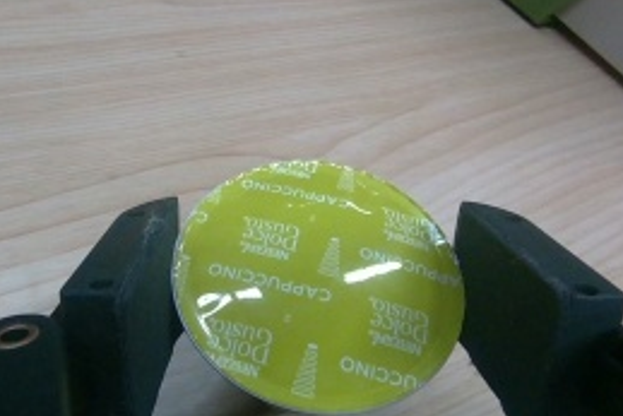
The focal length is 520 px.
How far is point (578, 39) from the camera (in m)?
0.250
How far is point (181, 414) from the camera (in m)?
0.128
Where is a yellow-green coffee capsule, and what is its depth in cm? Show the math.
Location: (260, 277)
Edges: (174, 287), (460, 287)
Size in pixels = 460 − 174 = 286 px
Real size ≈ 5.0 cm
Depth = focal length × real size ÷ size in pixels = 520 × 5.0 ÷ 286 = 9.1 cm
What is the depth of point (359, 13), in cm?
24.5
